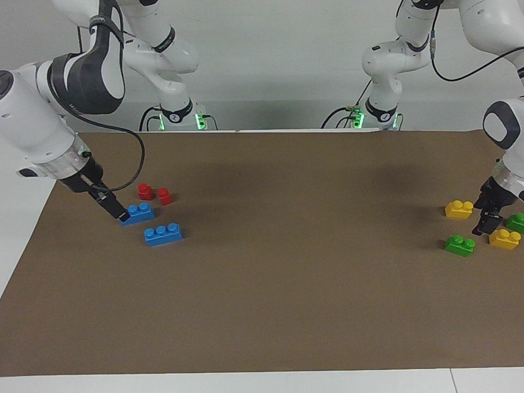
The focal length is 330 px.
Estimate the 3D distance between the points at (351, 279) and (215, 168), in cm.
57.3
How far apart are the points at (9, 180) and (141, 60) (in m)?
0.579
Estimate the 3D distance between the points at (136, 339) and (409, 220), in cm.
82.3
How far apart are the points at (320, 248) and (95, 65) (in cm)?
69.6
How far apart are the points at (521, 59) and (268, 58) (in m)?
1.177
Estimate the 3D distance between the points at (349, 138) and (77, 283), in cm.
97.3
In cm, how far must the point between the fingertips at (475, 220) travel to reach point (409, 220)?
18.5
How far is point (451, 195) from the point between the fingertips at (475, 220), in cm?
20.7
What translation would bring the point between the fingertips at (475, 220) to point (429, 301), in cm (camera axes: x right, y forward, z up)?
-12.7, -0.8, -21.1
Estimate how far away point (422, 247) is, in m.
0.972
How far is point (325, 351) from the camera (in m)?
0.811
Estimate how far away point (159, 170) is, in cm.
113.2
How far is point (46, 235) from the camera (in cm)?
97.6
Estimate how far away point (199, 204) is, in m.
1.053
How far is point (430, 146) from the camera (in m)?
1.209
